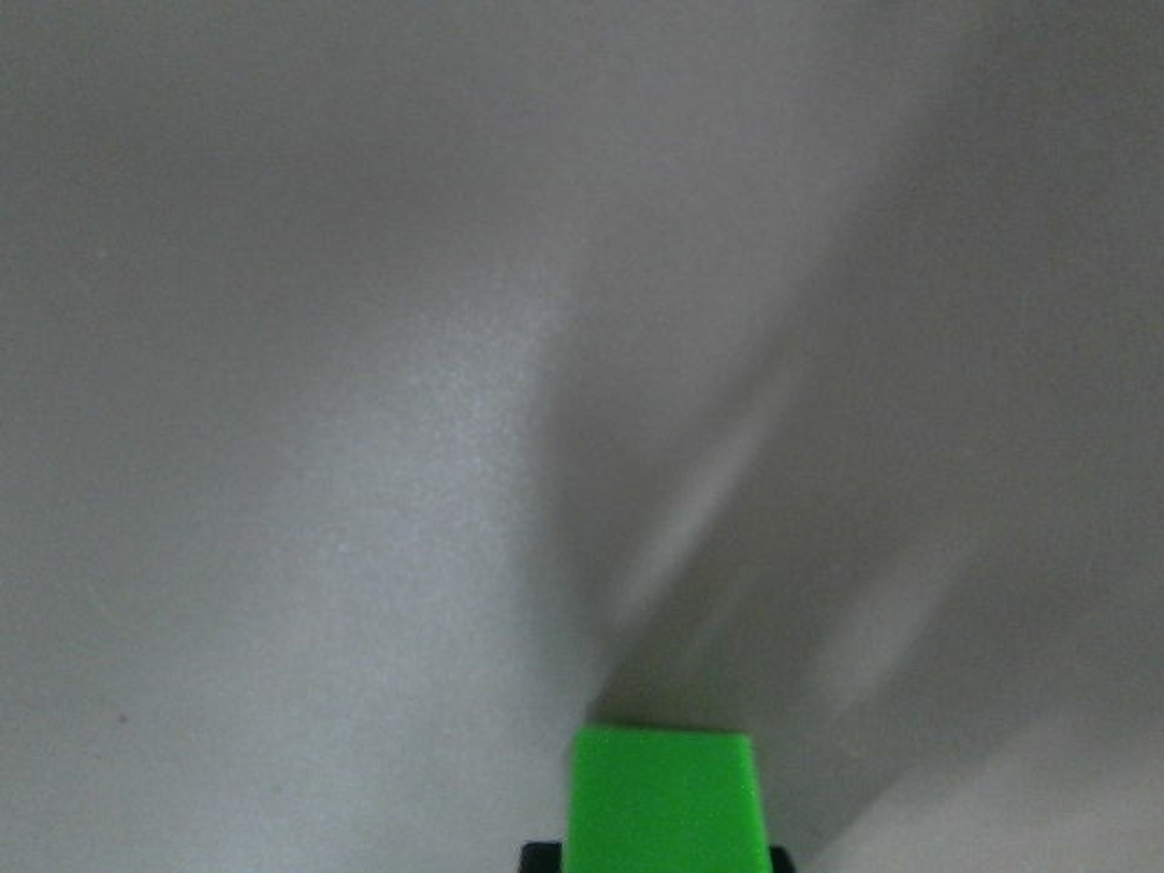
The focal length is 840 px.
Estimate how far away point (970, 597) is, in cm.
13.4
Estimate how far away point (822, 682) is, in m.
0.145
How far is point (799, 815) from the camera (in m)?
0.158
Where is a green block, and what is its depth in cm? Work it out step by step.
Position in the image: (664, 801)
Opposite edges: (571, 799), (759, 799)
Span in pixels = 759 − 571 = 188 px
Actual span ≈ 3.1 cm
Distance = focal length × actual span / span in pixels = 840 × 3.1 / 188 = 13.9 cm
